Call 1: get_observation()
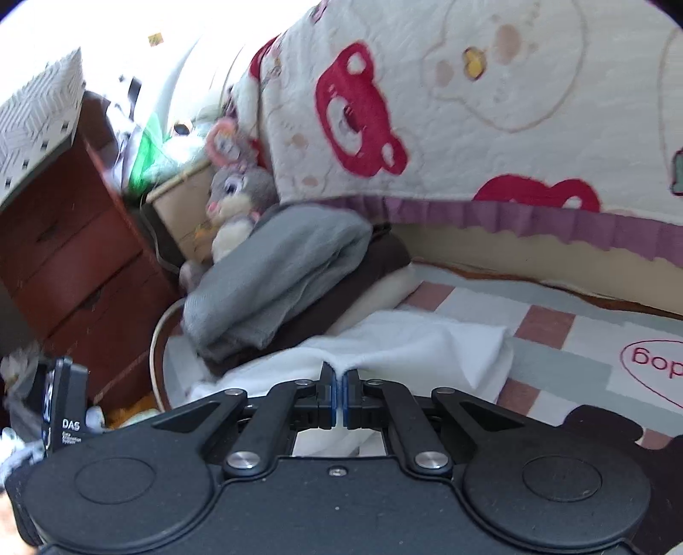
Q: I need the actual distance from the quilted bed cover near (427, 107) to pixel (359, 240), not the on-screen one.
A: About 0.219 m
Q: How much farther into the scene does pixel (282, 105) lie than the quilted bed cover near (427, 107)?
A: About 0.249 m
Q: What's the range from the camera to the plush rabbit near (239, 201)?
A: About 0.735 m
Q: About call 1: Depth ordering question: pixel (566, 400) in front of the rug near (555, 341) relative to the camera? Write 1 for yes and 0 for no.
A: 1
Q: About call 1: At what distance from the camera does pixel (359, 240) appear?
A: About 0.437 m
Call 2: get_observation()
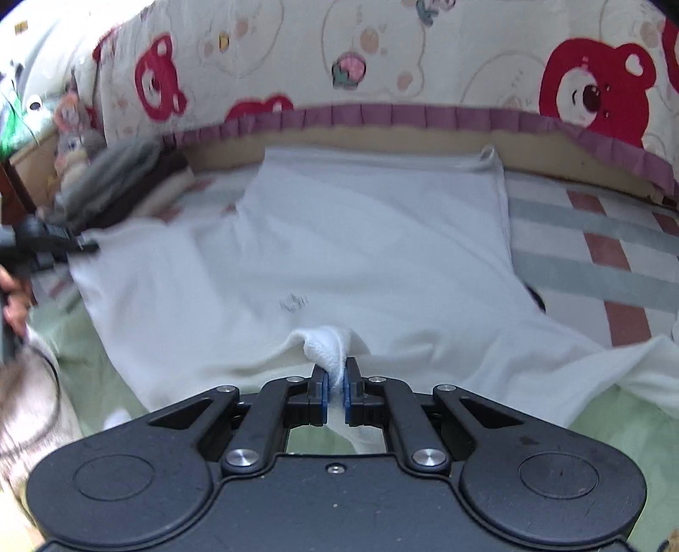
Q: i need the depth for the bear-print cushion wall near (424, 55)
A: About 0.396 m
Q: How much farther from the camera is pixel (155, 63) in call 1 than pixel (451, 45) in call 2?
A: 0.460 m
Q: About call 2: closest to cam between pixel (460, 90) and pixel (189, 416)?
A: Pixel (189, 416)
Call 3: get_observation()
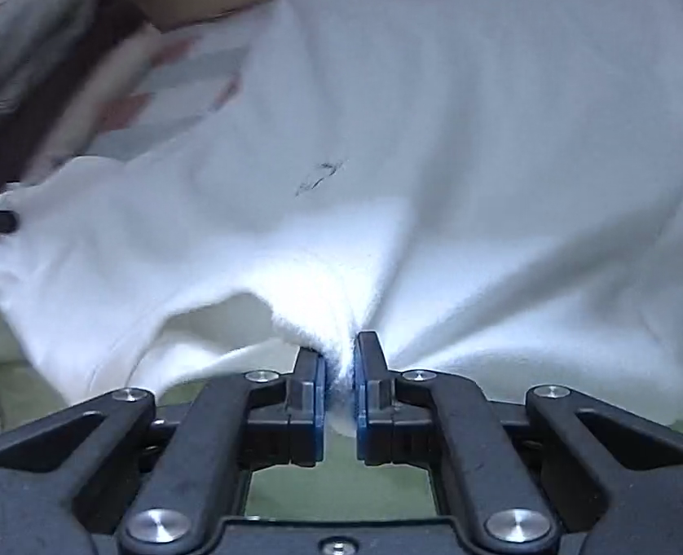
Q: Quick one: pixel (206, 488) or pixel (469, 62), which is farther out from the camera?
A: Pixel (469, 62)
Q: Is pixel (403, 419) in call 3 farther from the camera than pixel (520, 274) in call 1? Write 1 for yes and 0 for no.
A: 0
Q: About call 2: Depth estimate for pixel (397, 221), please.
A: About 0.430 m
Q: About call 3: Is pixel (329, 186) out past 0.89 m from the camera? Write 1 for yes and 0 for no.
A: 0
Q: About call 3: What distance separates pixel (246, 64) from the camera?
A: About 0.661 m
